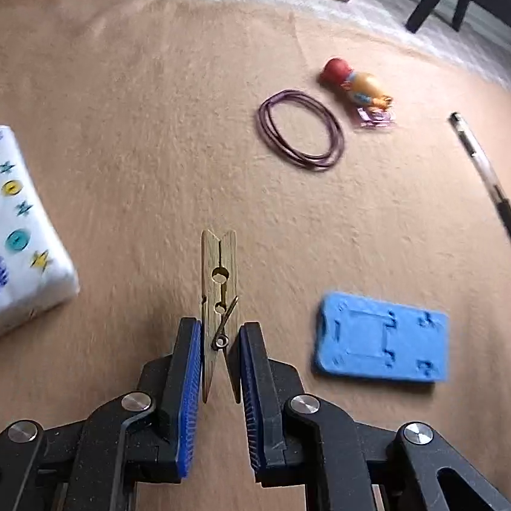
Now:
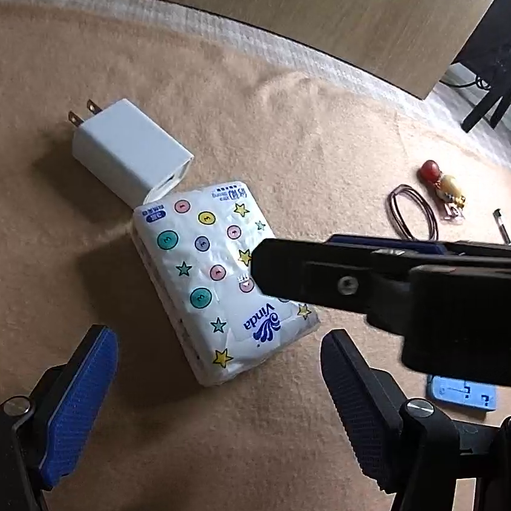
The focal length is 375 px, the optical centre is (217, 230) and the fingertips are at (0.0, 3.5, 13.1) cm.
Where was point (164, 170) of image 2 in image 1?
out of view
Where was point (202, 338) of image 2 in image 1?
out of view
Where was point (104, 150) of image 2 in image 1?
out of view
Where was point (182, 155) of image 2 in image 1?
out of view
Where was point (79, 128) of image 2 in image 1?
out of view
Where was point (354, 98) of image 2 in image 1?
[228, 6]
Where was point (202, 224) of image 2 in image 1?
out of view
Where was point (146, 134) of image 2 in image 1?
out of view
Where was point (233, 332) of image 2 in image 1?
out of view
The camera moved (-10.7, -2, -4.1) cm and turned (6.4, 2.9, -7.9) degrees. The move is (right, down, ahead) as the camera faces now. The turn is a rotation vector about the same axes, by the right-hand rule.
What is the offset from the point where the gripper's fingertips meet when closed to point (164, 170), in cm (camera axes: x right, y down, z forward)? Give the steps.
In image 1: out of view, so can't triangulate
Estimated depth ~ 17.3 cm
Right of the camera = (x - centre x) * depth / focal length = (164 - 217) * 17.3 / 375 = -2.4 cm
Down from the camera = (y - centre y) * depth / focal length = (170 - 230) * 17.3 / 375 = -2.8 cm
From the fingertips = (right, down, depth) - fingertips = (-2.4, -2.8, 17.3) - (0.0, 3.5, 13.1) = (-2.4, -6.3, 4.2) cm
Would closing now pinch that exact spot? no
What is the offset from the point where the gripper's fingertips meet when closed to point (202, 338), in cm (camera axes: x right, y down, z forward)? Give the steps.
In image 1: out of view, so can't triangulate
Estimated depth ~ 13.8 cm
Right of the camera = (x - centre x) * depth / focal length = (202 - 217) * 13.8 / 375 = -0.6 cm
Down from the camera = (y - centre y) * depth / focal length = (338 - 230) * 13.8 / 375 = 4.0 cm
From the fingertips = (right, down, depth) - fingertips = (-0.6, 4.0, 13.8) - (0.0, 3.5, 13.1) = (-0.6, 0.5, 0.7) cm
Would closing now pinch that exact spot? maybe
